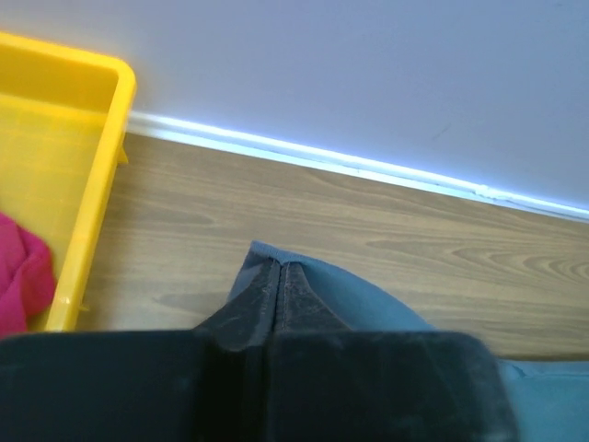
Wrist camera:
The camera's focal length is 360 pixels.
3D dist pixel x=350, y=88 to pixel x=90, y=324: 27.3cm
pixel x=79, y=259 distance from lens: 22.7cm
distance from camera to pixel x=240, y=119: 33.8cm
